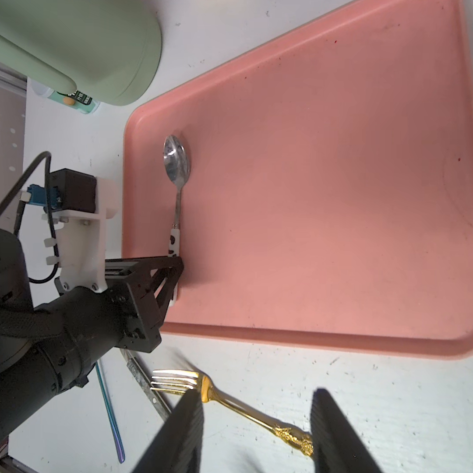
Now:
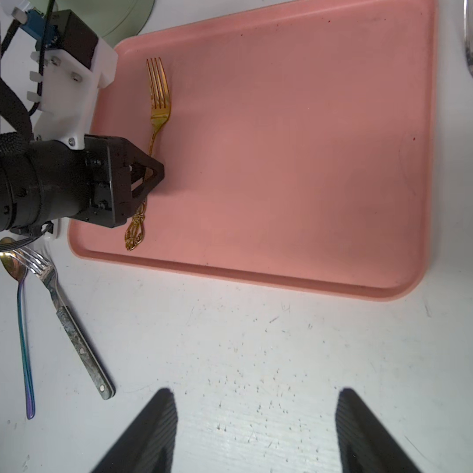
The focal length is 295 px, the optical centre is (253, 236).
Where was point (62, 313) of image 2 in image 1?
[132, 365]
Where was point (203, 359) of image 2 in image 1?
[268, 405]
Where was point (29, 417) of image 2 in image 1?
[121, 461]
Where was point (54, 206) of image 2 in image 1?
moved
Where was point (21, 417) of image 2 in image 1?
[115, 461]
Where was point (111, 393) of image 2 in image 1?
hidden
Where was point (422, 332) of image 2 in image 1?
out of view
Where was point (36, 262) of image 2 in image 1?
hidden
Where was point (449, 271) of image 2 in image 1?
out of view
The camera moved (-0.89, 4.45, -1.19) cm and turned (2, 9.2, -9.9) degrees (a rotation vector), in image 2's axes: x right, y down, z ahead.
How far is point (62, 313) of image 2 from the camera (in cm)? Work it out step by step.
Same point in image 1: (132, 365)
Lens distortion: small, but non-square pixels can throw off triangulation
Depth by eye ≈ 33.8 cm
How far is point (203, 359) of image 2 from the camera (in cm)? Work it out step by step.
Same point in image 1: (268, 405)
Lens distortion: small, but non-square pixels can throw off triangulation
Depth by eye ≈ 27.9 cm
